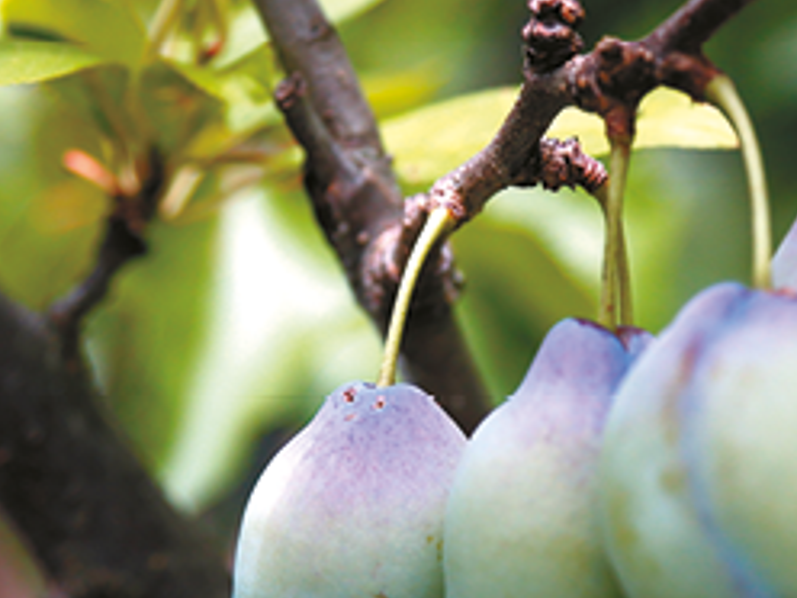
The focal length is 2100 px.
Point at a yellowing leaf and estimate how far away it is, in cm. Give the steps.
Position in the image: (490, 107)
Opposite edges: (384, 136), (721, 120)
Size in the image = √((721 − 384)² + (136 − 120)²) = 337 px
Real size ≈ 5.6 cm
Distance from the camera = focal length × real size / size in the image = 2100 × 5.6 / 337 = 34.9 cm
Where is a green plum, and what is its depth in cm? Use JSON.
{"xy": [551, 554], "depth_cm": 24.5}
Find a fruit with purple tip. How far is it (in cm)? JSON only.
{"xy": [750, 483], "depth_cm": 23.1}
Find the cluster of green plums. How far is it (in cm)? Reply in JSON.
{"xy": [650, 490], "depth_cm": 23.6}
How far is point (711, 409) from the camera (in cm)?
23.4
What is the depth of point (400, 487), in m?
0.264
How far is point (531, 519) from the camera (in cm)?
24.6
